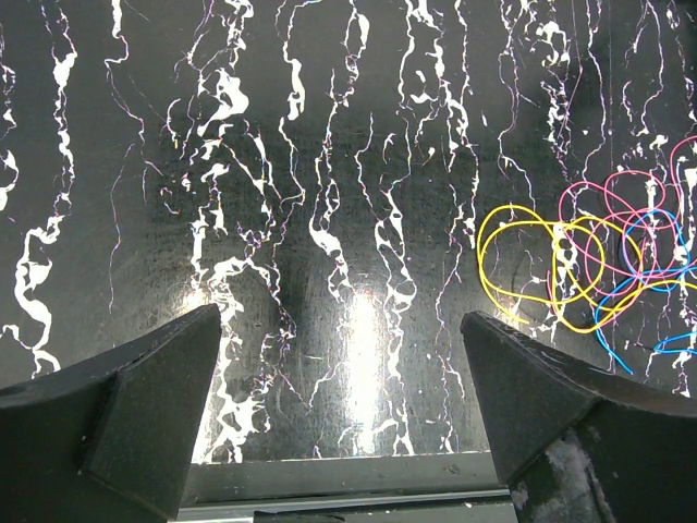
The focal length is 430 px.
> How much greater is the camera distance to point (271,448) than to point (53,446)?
About 26.6 centimetres.
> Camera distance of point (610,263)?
Maybe 39.1 centimetres.
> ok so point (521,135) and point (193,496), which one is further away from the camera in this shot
Point (521,135) lies farther out.
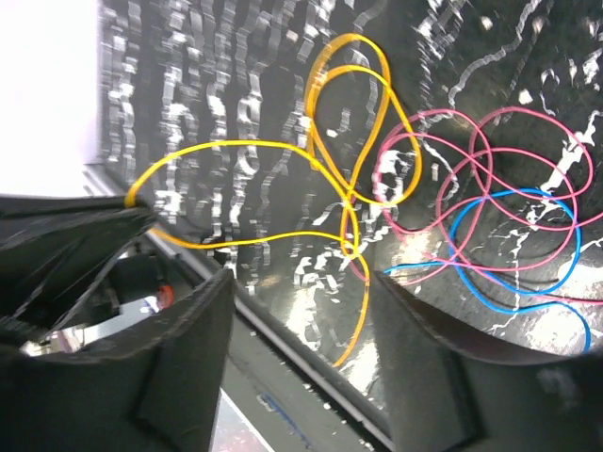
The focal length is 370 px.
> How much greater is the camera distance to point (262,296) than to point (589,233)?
About 20.0 centimetres.
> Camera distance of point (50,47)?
Maybe 57.6 centimetres.
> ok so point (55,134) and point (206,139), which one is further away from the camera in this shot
Point (55,134) lies farther out.
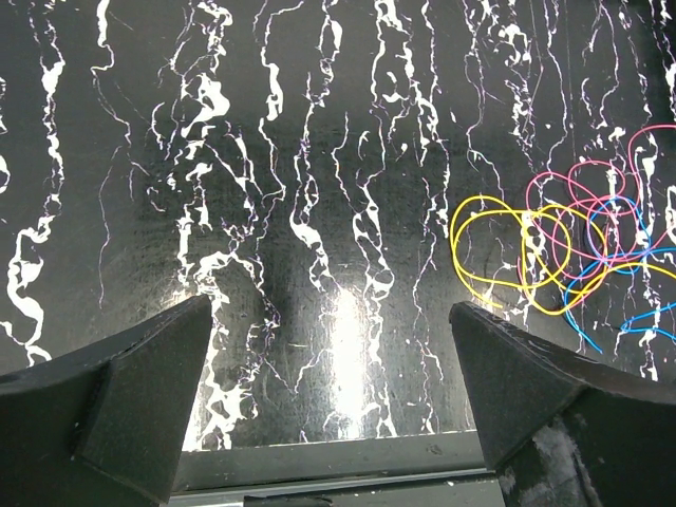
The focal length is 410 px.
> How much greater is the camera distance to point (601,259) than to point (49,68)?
About 7.6 centimetres.
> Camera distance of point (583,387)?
Maybe 7.2 centimetres.
